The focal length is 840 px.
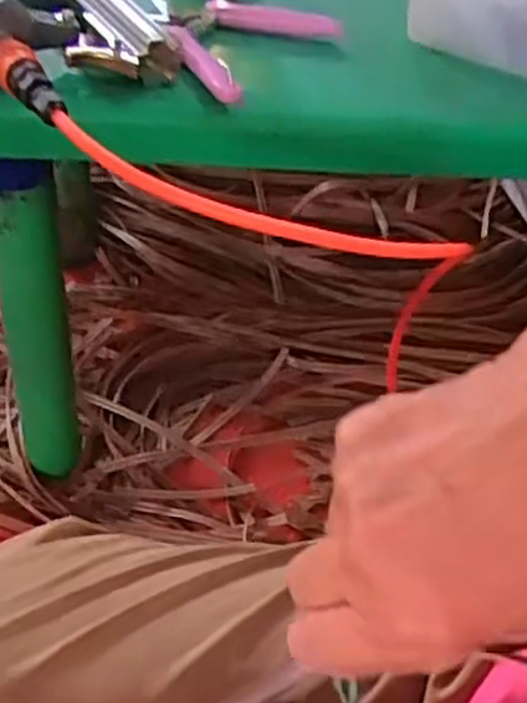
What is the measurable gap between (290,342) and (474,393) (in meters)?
0.916

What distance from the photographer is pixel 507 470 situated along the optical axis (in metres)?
0.214

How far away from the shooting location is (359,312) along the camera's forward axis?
3.914ft

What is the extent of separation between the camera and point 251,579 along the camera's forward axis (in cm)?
37.0

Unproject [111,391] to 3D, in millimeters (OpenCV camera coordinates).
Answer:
(-182, 49, 1009)

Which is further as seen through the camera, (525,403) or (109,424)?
(109,424)

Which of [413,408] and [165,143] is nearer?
[413,408]

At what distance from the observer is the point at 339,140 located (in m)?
0.597

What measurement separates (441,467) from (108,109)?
0.420m

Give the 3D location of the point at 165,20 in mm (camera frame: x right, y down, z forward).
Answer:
(-71, -236, 650)

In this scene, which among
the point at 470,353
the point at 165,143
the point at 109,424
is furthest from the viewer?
the point at 470,353

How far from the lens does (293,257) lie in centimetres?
120.5

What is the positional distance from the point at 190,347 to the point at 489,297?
433mm

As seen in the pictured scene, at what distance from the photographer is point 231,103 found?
56.2 centimetres

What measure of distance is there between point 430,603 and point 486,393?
0.196ft

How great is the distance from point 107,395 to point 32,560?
617 mm

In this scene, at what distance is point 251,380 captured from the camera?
1095 millimetres

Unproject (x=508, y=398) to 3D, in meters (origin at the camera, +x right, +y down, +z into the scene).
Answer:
(0.065, 0.013, 0.223)

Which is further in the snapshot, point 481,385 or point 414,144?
point 414,144

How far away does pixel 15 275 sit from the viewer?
29.53 inches

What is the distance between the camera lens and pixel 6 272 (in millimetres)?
749

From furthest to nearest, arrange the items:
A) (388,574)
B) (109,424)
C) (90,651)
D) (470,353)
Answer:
(470,353)
(109,424)
(90,651)
(388,574)

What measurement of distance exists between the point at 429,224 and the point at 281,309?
1.033ft
